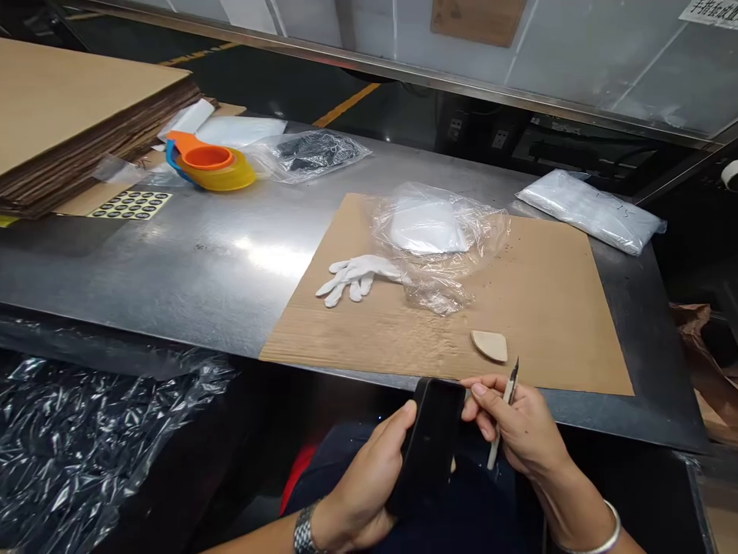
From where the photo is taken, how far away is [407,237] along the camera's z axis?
451 millimetres

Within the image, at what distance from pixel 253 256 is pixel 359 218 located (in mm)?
203

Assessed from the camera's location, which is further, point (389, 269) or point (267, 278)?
point (267, 278)

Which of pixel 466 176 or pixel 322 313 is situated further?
pixel 466 176

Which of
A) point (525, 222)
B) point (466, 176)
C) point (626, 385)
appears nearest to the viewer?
point (626, 385)

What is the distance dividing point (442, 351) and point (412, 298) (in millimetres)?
114

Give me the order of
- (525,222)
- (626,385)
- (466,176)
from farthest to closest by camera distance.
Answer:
(466,176) > (525,222) > (626,385)

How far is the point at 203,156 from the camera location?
54.1cm

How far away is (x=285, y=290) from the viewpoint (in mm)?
435

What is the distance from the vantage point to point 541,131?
1257mm

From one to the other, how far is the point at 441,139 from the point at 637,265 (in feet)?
2.563

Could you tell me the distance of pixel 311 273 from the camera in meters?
0.447

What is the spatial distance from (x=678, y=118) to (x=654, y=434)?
28.37 inches

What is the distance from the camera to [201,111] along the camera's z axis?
0.618 m

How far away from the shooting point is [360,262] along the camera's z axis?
0.420 m

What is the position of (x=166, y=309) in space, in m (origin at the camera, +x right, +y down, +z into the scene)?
(-0.282, 0.063, 0.443)

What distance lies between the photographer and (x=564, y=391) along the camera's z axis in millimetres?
302

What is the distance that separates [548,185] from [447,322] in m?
0.484

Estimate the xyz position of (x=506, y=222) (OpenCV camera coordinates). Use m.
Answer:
(0.224, -0.120, 0.359)

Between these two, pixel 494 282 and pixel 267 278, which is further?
pixel 267 278

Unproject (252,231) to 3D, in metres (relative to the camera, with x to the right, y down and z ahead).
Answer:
(-0.200, -0.110, 0.512)

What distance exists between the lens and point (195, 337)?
1.360 feet

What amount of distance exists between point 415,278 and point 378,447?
0.270 metres
